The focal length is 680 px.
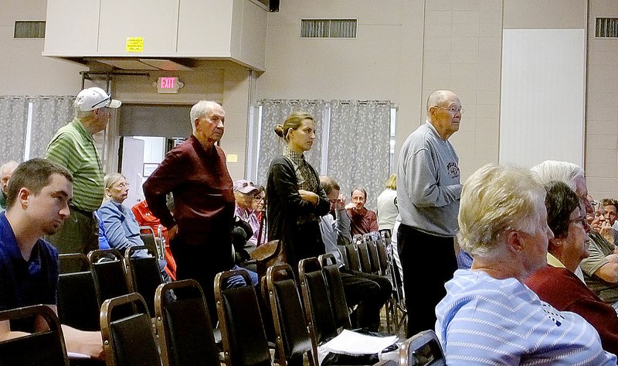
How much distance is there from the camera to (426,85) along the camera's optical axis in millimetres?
8086

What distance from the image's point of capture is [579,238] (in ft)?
5.95

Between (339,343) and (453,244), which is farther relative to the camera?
(453,244)

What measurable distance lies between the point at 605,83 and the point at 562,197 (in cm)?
665

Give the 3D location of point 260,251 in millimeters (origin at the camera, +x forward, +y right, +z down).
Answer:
(3105, -220, 310)

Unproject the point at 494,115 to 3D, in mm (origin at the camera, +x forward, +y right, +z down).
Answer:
(7887, 2154, -779)

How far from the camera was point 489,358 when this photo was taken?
1.31 m

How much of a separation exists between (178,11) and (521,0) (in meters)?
3.97

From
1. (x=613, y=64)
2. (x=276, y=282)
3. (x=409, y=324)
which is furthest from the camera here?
(x=613, y=64)

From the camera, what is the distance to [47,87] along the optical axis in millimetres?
8859

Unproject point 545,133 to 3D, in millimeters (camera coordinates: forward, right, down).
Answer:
(7820, 2723, -568)

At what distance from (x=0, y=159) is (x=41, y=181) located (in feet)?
25.2

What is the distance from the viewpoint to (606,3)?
7.85 m

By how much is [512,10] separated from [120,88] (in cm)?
488

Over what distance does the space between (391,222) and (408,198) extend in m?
3.29

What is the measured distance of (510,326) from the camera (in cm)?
133

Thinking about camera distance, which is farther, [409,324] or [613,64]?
[613,64]

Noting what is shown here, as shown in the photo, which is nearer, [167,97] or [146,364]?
[146,364]

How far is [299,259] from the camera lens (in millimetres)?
3217

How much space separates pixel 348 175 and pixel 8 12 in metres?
5.06

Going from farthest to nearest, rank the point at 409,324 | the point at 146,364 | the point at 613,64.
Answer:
the point at 613,64
the point at 409,324
the point at 146,364

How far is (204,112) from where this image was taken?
319cm

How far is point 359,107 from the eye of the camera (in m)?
8.25
